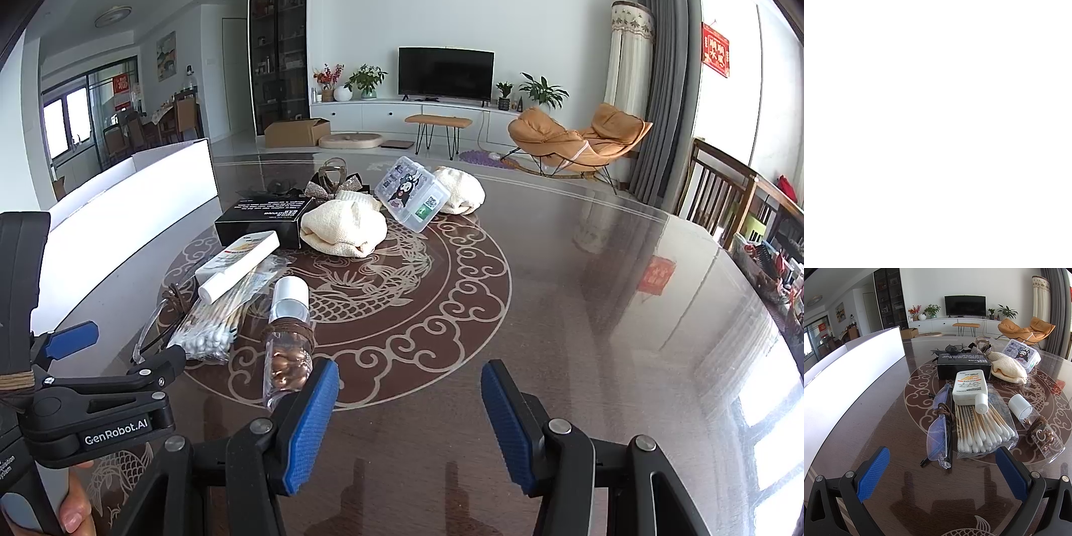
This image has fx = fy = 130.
The 3D distance between the black box located at (964, 365) and the counter located at (866, 425) comes to 199 mm.
The camera sees the cream knitted pouch located at (1008, 369) at a depth of 201 mm.
Measured from the camera, the counter located at (866, 425) is 182 mm away.
A straight line from the point at (949, 332) to the cream knitted pouch located at (1008, 369) would be 2764 mm long.
